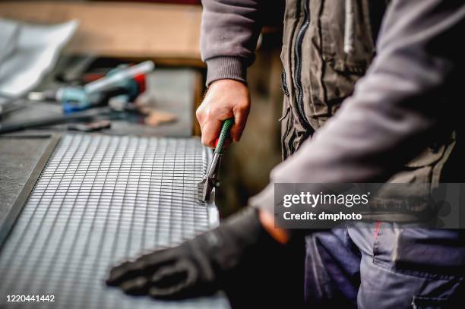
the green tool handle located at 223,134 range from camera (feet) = 4
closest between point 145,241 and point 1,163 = point 145,241
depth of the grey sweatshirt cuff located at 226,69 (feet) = 4
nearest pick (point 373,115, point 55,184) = point 373,115
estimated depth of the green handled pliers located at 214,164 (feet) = 4
